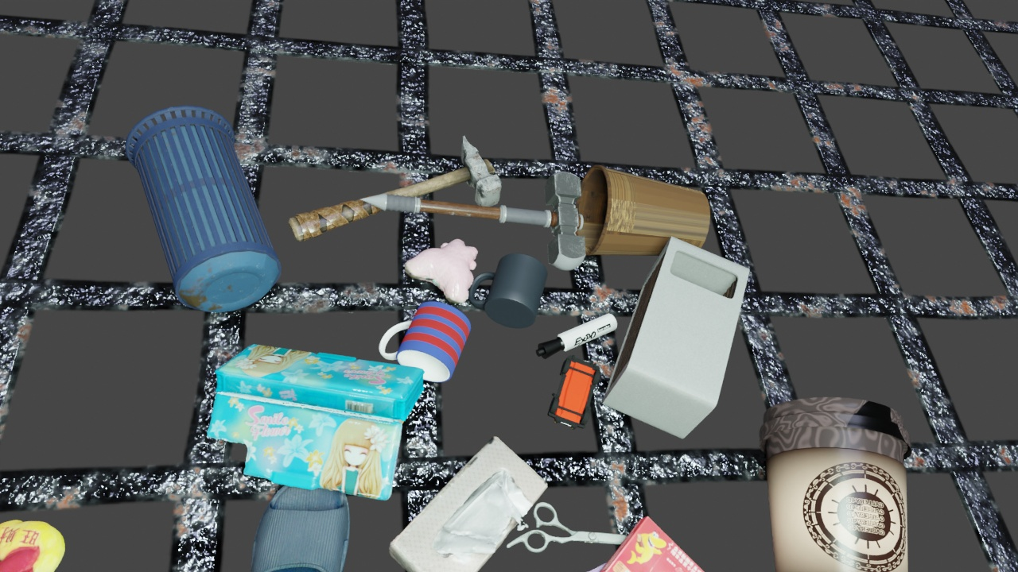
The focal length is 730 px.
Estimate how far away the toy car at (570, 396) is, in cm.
94.6
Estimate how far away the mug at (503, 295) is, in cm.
100.9
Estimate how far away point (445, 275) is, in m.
0.992
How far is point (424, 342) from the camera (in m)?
0.906
